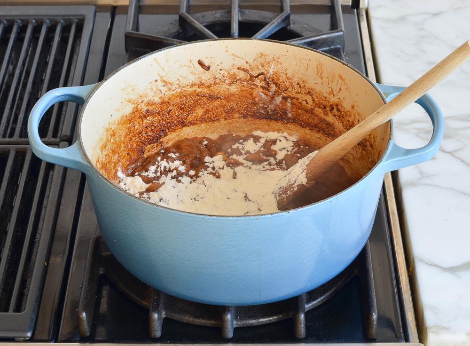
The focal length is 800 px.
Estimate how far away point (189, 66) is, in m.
0.868
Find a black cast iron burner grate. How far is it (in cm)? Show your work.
Pixel: (213, 311)
Edges: (82, 294), (375, 306)
Size in pixels = √((375 - 82)² + (306 - 294)²) = 293 px
Real size ≈ 26.7 cm
Depth = focal length × real size / size in pixels = 800 × 26.7 / 293 = 72.9 cm
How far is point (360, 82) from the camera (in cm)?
77.4
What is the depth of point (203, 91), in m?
0.916
